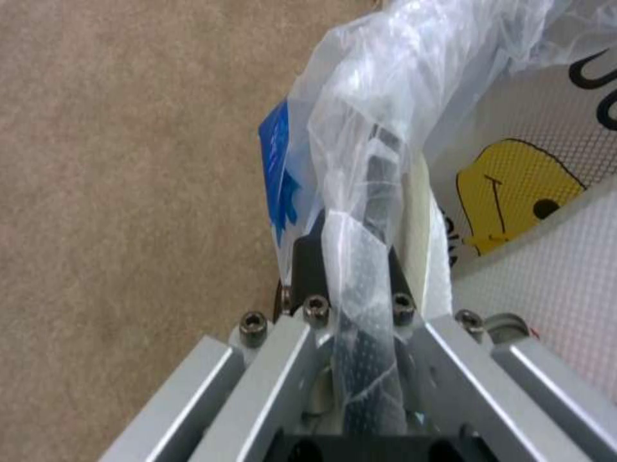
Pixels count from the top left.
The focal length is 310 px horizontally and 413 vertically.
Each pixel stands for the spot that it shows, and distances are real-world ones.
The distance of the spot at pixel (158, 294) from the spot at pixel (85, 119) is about 21 cm.
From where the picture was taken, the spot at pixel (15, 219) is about 35 cm away.
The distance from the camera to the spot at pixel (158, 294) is 36 cm.
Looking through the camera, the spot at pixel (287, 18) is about 52 cm away.
